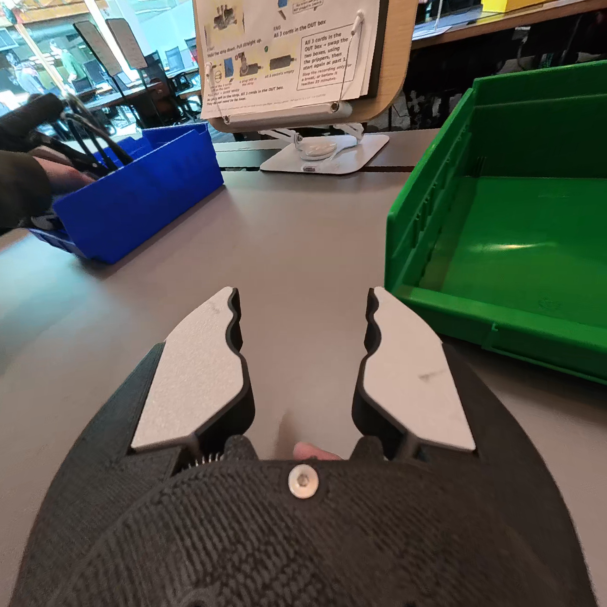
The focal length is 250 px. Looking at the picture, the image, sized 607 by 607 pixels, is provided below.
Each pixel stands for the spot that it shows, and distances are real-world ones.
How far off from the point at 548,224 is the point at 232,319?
320 millimetres

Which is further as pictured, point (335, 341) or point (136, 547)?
point (335, 341)

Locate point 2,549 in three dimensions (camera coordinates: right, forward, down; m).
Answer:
(-0.198, 0.167, 0.161)

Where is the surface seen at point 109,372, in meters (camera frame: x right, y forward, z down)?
(-0.190, 0.250, 0.067)

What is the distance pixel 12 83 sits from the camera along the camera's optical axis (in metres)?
3.926

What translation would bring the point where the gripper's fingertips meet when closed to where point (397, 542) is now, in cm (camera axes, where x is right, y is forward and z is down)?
(1.5, -10.2, 4.8)

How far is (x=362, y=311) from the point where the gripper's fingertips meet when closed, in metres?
0.105

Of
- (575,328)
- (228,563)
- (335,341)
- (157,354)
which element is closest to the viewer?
(228,563)

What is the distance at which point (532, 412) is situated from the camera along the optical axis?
0.155 metres

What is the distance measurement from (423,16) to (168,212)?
6.262 ft

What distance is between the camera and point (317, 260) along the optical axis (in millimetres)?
298

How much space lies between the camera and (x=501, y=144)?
11.78 inches

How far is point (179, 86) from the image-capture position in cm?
451.9

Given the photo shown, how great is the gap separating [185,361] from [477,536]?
8.0 cm

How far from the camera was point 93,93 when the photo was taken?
3.351 meters

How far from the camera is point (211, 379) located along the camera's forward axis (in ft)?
0.248

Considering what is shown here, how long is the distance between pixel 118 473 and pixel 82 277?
456 mm

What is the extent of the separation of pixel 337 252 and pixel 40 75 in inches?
264.31

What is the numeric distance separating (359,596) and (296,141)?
2.068 feet

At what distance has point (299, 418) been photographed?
183 millimetres

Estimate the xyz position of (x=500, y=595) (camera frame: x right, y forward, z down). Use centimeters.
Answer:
(2.9, 3.8, 4.3)

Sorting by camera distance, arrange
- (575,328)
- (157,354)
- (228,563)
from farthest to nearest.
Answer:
(575,328)
(157,354)
(228,563)

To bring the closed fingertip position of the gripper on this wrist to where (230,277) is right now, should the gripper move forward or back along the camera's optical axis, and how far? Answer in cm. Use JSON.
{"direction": "forward", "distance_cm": 16.6}

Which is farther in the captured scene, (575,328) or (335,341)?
(335,341)

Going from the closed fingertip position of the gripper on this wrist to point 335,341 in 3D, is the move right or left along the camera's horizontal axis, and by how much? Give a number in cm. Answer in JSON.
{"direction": "right", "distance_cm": 2.8}

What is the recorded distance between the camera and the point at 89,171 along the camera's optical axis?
402 mm

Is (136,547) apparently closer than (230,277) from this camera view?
Yes
